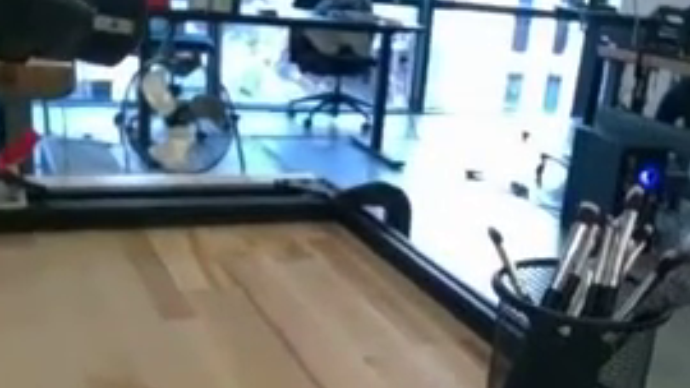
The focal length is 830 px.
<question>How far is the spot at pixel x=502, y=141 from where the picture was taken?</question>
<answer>16.1 ft</answer>
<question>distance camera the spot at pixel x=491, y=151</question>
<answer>15.6 ft</answer>
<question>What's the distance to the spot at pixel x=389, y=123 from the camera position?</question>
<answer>17.1 ft</answer>
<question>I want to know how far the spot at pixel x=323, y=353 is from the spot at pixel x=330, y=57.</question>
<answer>14.2 ft</answer>
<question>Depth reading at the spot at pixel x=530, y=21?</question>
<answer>17.0 ft</answer>
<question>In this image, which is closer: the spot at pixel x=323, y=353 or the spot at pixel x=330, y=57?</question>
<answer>the spot at pixel x=323, y=353</answer>
